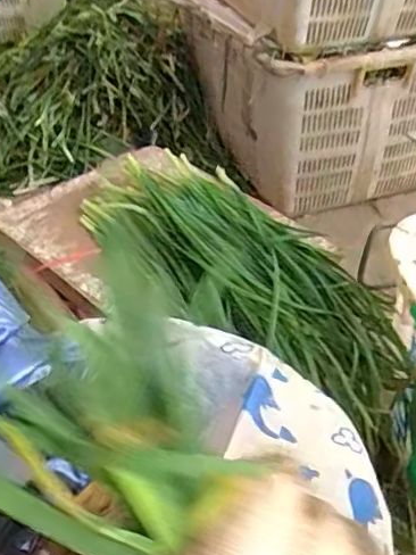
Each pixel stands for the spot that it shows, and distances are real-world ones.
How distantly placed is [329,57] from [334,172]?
0.226 metres

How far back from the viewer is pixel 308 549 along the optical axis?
0.675ft

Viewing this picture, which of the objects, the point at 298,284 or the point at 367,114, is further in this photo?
the point at 367,114

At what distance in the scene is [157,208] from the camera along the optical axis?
866 millimetres

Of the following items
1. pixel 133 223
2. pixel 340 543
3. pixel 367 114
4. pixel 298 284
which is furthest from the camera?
pixel 367 114

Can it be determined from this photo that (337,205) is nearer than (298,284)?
No

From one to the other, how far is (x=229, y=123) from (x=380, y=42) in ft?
1.256

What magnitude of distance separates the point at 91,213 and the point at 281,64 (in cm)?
42.5

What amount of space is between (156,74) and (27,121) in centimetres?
29.8

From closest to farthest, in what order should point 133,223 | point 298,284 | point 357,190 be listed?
point 298,284, point 133,223, point 357,190

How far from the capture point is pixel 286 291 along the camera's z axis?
752 mm

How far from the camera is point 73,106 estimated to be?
1442mm

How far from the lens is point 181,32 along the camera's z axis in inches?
59.19

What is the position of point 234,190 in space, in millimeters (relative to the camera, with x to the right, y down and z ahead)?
(41, -127, 952)

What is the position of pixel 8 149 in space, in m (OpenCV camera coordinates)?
(-0.432, -0.277, 1.439)

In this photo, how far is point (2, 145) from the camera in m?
1.442

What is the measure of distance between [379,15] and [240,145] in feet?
1.235

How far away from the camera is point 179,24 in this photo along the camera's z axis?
4.922 ft

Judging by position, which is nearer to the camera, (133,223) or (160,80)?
(133,223)

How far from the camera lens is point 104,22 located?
4.805ft

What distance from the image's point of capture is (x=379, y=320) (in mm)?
755

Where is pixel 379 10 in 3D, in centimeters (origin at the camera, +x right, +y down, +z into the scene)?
(30.4, -47.0, 114.4)

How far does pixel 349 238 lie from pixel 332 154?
209 millimetres
